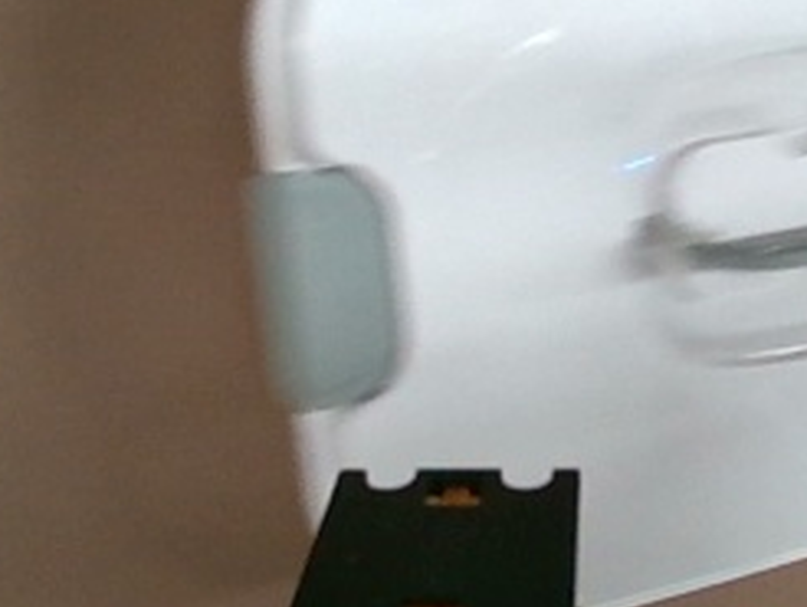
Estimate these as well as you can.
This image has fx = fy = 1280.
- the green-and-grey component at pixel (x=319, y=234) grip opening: 34 mm
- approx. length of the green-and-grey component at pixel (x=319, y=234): 62 mm
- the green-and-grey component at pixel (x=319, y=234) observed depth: 334 mm
